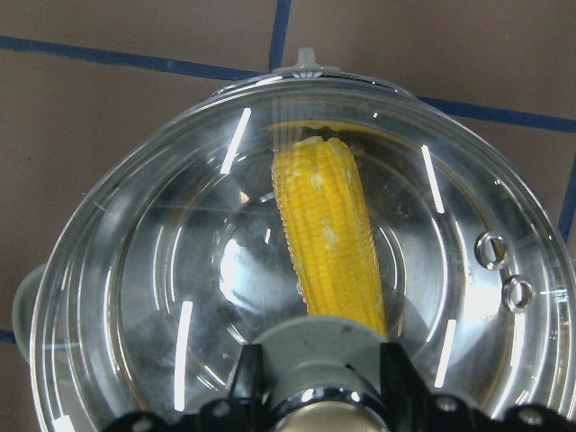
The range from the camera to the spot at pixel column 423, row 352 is 265 mm.
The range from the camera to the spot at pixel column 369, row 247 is 243 mm.
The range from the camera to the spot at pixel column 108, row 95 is 318 mm.
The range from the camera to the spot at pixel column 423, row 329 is 270 mm.
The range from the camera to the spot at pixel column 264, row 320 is 290 mm.
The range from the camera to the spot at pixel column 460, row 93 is 309 mm.
